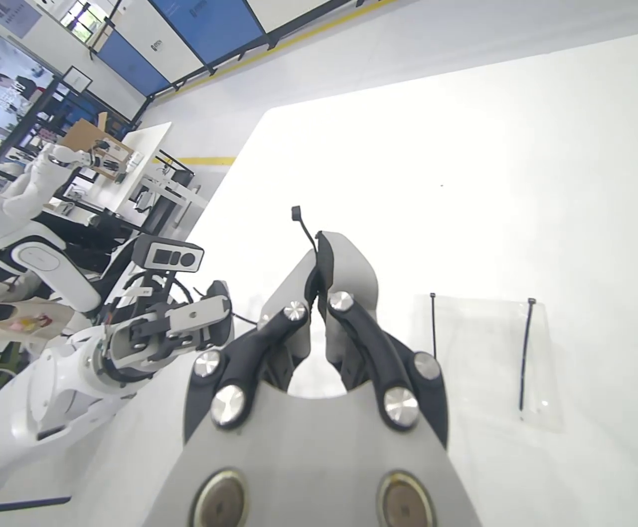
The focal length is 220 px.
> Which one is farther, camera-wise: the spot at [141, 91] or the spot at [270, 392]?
spot at [141, 91]
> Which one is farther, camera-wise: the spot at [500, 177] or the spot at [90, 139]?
spot at [90, 139]
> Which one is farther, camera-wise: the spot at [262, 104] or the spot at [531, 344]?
spot at [262, 104]
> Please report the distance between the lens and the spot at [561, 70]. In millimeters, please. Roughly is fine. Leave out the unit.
298
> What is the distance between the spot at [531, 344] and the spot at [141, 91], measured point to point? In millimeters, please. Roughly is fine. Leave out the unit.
5694
